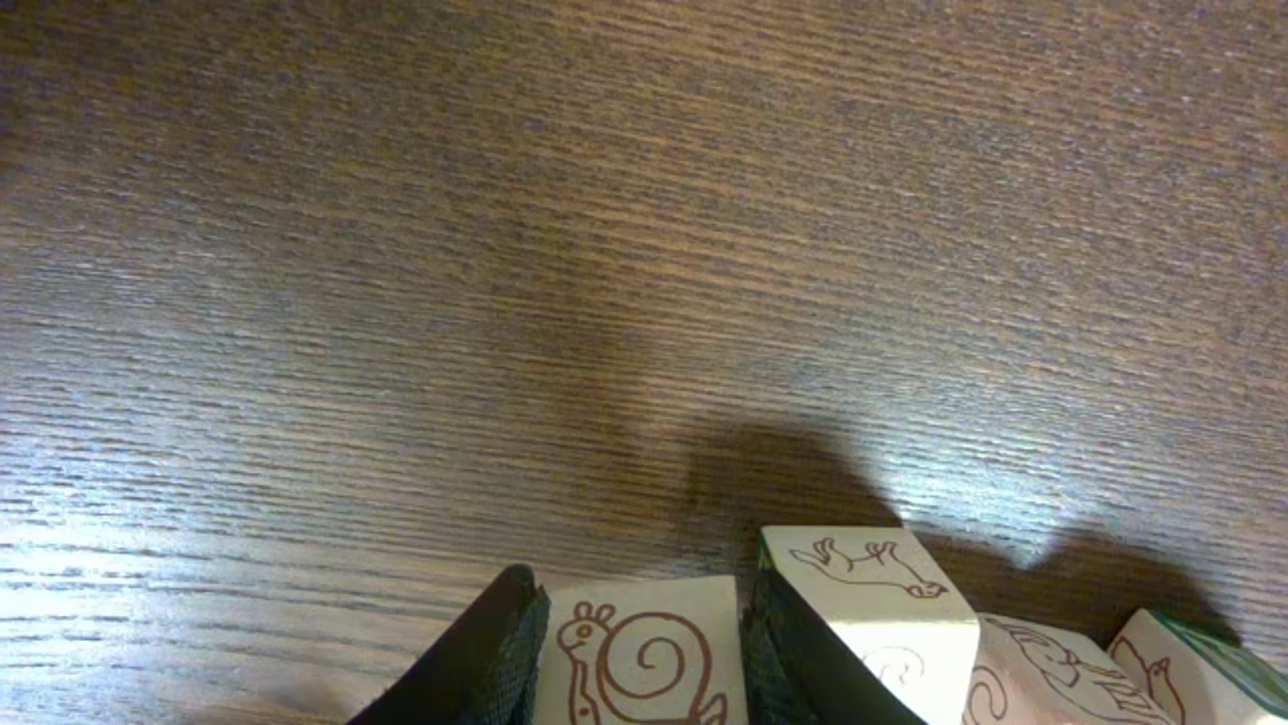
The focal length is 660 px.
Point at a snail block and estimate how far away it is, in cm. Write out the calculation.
Location: (640, 653)
Edge pixels: (544, 650), (739, 650)
Apparent span = 739 - 544 = 195 px
Actual span ≈ 2.6 cm
Distance from the camera = focal length * actual span / apparent span = 660 * 2.6 / 195 = 8.8 cm
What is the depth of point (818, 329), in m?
0.121
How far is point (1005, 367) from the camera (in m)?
0.123
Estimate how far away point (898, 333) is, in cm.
12.1
